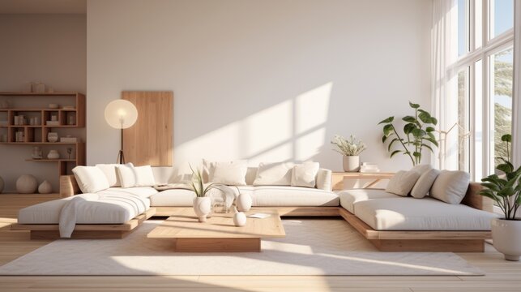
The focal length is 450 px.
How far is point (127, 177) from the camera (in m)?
6.316
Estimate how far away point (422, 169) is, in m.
5.359
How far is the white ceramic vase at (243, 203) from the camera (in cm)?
481.6
